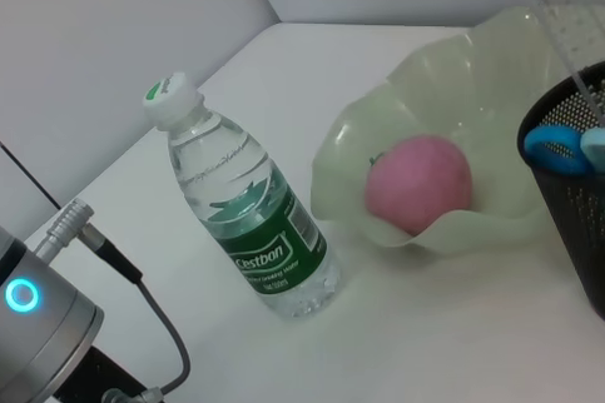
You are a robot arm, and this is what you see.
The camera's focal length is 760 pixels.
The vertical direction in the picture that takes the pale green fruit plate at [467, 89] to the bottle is down.
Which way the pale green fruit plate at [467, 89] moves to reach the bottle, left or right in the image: left.
